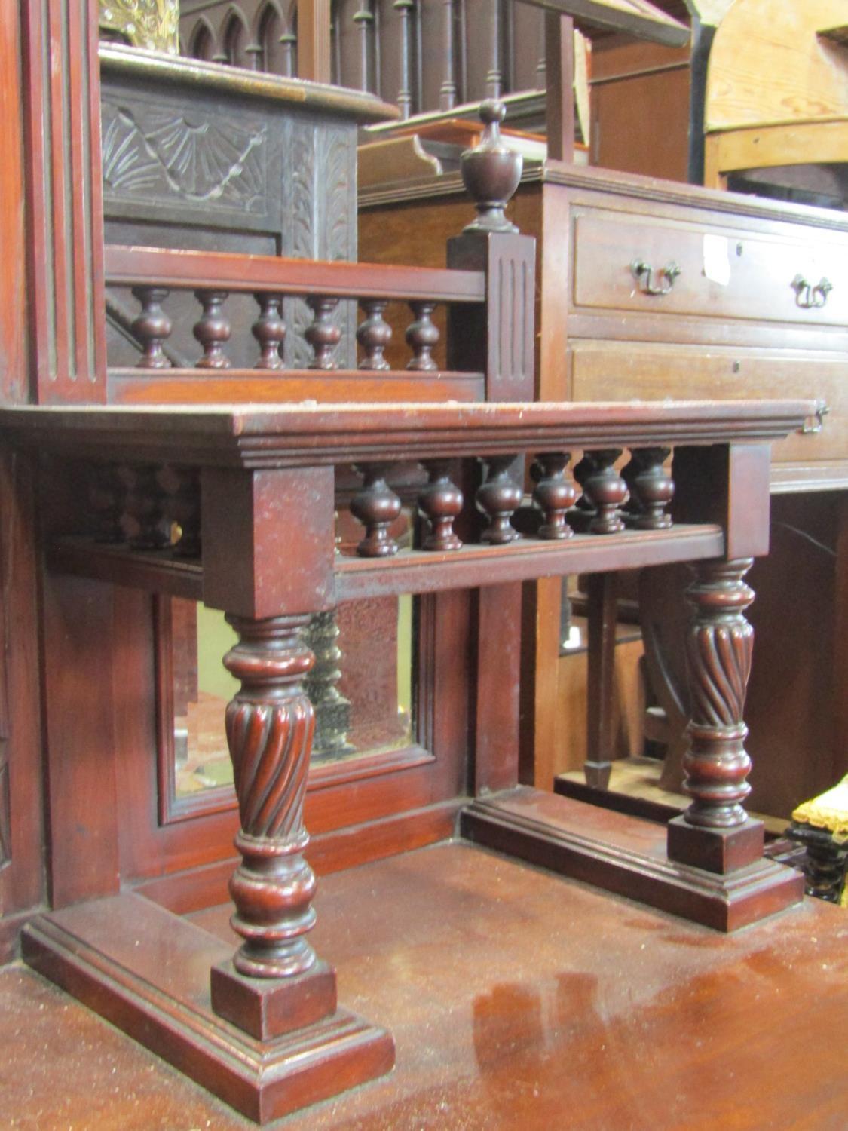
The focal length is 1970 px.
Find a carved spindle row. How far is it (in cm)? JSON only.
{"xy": [511, 495], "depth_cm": 122.5}
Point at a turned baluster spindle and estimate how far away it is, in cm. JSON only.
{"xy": [271, 796], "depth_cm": 110.7}
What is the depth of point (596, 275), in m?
1.634
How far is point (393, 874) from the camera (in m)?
1.487
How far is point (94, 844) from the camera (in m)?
1.325
